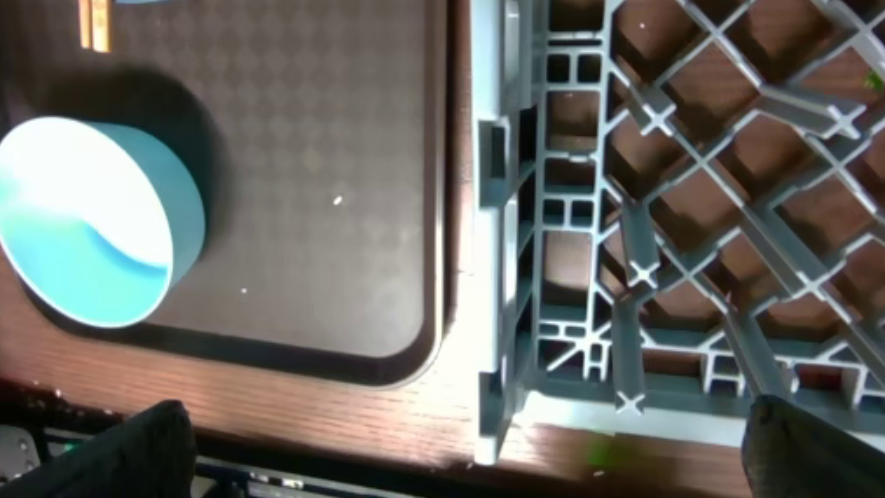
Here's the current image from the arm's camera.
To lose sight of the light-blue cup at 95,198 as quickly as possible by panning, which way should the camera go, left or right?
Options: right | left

right

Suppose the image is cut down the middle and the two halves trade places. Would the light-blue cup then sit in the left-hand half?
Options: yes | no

no

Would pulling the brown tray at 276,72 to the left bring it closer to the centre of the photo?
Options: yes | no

no

